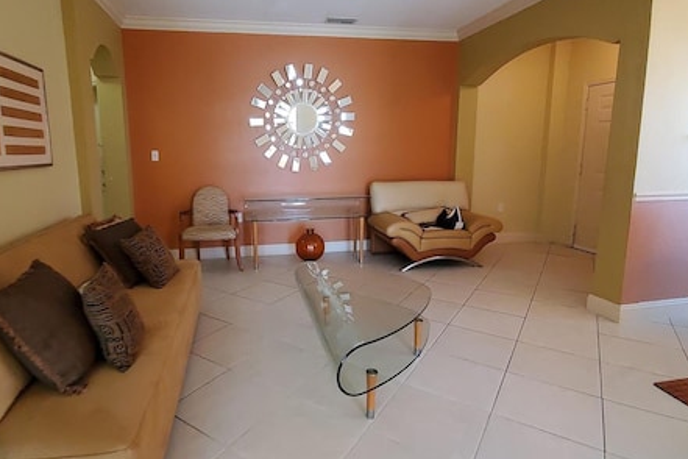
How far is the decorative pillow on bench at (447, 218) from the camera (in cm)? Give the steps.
Endpoints: (434, 221), (464, 221)
Physical size ≈ 31.4 cm
Apparent size = 464 − 434 = 30 px
Focal length ≈ 380 px
Distance = focal length × physical size / apparent size = 380 × 31.4 / 30 = 397.7 cm
